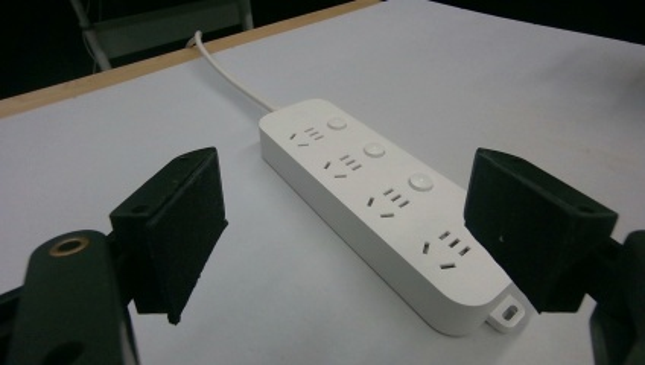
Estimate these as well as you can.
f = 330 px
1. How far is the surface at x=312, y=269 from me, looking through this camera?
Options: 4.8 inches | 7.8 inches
7.8 inches
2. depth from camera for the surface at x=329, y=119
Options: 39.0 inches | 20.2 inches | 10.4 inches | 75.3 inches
10.4 inches
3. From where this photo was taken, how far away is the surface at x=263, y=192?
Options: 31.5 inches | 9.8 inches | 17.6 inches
9.8 inches
